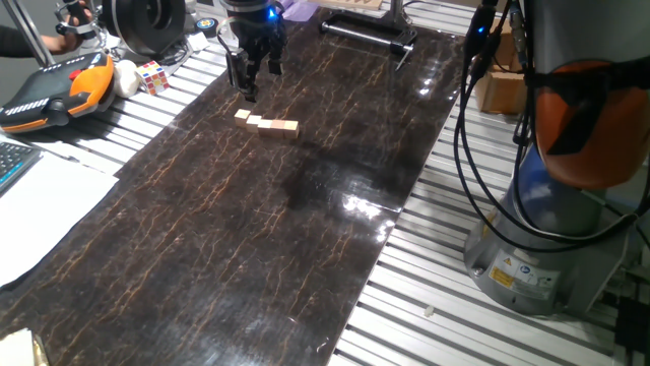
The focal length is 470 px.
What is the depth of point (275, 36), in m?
0.833
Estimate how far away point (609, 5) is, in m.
0.431
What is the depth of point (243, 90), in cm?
78.4
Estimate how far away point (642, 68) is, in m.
0.444
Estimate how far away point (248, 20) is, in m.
0.702
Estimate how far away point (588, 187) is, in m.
0.502
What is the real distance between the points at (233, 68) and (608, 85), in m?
0.513
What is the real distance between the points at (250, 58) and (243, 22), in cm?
6.4
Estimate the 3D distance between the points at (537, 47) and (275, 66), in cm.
47.8
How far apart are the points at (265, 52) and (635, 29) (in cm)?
52.8
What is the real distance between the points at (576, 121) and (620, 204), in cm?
11.5
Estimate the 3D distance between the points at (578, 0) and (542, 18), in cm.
4.0
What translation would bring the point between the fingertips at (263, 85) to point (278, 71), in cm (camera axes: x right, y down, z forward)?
2.5, -3.0, 1.9
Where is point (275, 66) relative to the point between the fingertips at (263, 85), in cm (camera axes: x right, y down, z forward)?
2.0, -3.8, 1.4
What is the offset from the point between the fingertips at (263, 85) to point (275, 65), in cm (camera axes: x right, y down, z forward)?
2.1, -3.9, 1.2
